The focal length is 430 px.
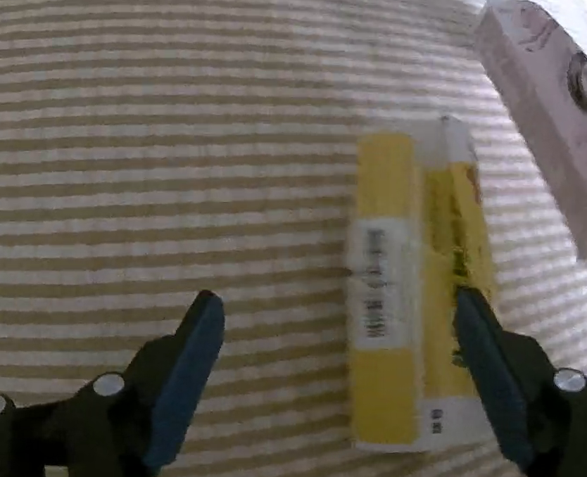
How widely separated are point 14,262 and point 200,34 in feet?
0.45

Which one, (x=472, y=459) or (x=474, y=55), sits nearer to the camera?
(x=472, y=459)

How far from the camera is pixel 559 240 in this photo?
0.22m

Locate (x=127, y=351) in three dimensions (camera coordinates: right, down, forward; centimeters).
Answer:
(-6.2, 4.3, 15.0)

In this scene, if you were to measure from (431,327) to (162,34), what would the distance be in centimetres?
17.6

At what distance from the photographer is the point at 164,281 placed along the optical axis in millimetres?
161

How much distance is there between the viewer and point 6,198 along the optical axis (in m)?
0.15

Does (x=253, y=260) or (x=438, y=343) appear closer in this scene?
(x=438, y=343)

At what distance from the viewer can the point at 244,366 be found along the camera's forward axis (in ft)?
0.53

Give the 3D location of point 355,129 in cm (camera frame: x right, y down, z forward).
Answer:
(2.9, -5.2, 20.1)

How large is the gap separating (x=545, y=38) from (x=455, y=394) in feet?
0.62

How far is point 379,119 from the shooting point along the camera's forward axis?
0.21 metres

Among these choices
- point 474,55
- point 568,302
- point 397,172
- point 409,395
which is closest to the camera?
point 409,395

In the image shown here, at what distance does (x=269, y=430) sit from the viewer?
0.511ft

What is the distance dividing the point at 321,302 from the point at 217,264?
4.4cm

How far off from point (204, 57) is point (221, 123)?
37mm

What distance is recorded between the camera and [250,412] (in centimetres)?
15.6

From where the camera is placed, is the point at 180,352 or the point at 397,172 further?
the point at 397,172

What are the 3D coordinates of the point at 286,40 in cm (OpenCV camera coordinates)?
(-0.5, -10.0, 20.5)

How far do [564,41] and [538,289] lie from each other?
0.448ft

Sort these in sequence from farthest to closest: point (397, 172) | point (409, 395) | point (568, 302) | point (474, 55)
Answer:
point (474, 55)
point (568, 302)
point (397, 172)
point (409, 395)

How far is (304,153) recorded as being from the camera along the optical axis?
7.51 inches

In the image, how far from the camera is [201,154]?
0.18 m
